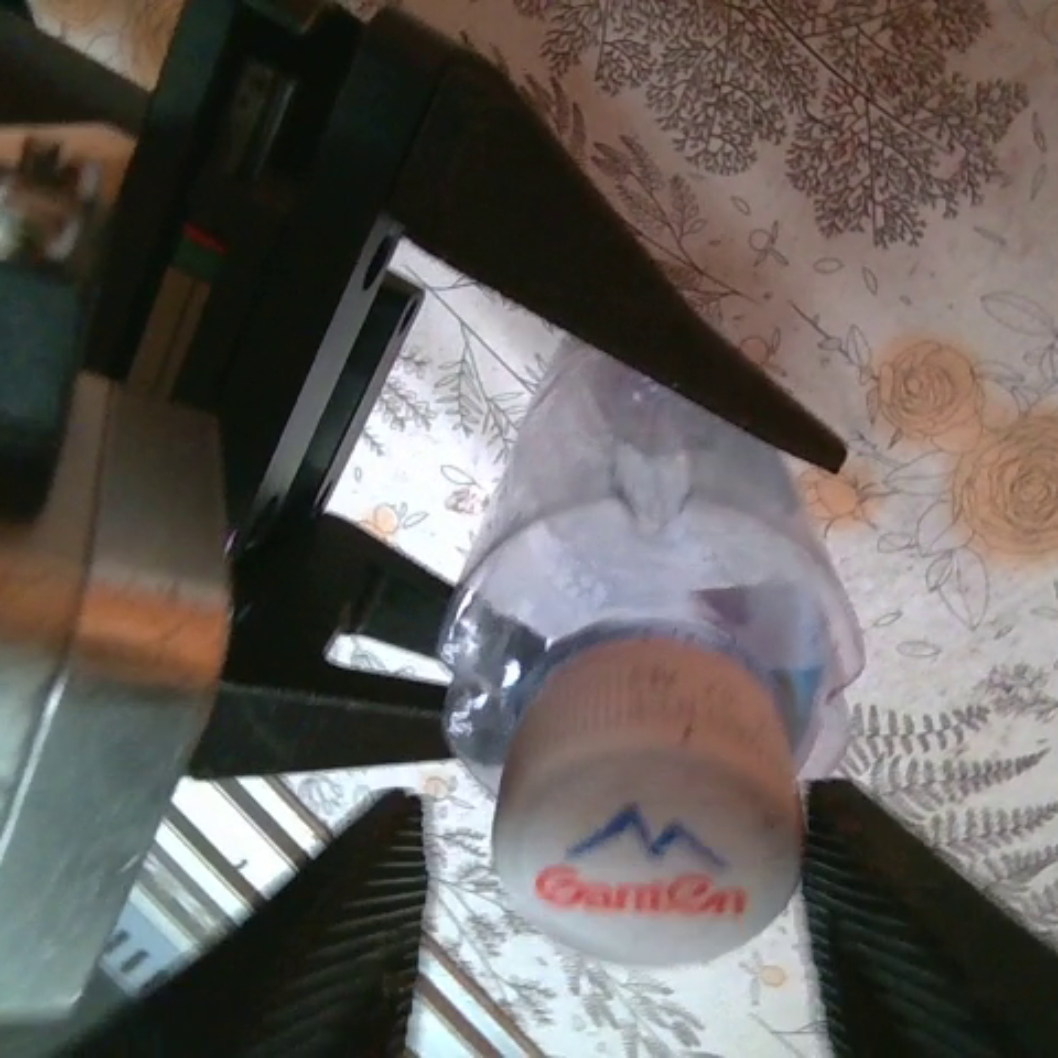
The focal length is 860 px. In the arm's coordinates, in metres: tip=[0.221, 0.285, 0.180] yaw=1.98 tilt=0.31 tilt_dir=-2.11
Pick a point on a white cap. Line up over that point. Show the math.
White cap: at (653, 834)
Going straight down, the gripper lands at: (618, 824)
Gap right in the picture: about 0.005 m
Gap up in the picture: about 0.004 m
Picture right, in the arm's axes = (cos(yaw), sin(yaw)) = (cos(1.98), sin(1.98)) = (-0.398, 0.917)
Picture up, in the arm's axes = (-sin(yaw), cos(yaw)) = (-0.917, -0.398)
Move = gap right * picture right + gap up * picture up = 0.005 * (-0.398, 0.917) + 0.004 * (-0.917, -0.398) = (-0.006, 0.003) m
New position = tip + move = (0.221, 0.285) + (-0.006, 0.003) = (0.215, 0.288) m
Length of the move = sqrt((-0.006)^2 + 0.003^2) = 0.007 m
Lined up to begin with (within 0.02 m)? 0.007 < 0.02, so yes
